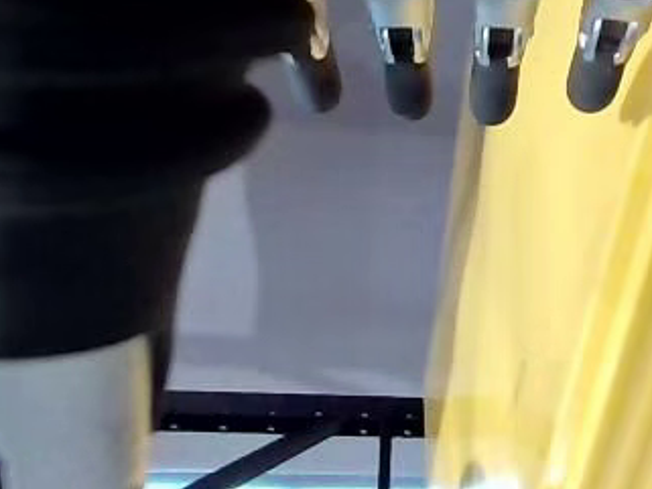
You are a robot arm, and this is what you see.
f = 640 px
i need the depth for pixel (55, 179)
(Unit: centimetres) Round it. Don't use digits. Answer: Seven centimetres
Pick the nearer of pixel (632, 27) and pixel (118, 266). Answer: Pixel (118, 266)
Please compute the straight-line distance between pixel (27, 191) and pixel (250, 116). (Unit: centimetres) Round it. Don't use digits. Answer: Two centimetres
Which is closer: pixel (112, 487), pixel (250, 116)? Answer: Pixel (250, 116)
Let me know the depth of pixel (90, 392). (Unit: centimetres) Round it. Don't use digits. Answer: Eight centimetres
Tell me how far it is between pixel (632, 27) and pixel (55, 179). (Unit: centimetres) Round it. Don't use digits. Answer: Eleven centimetres
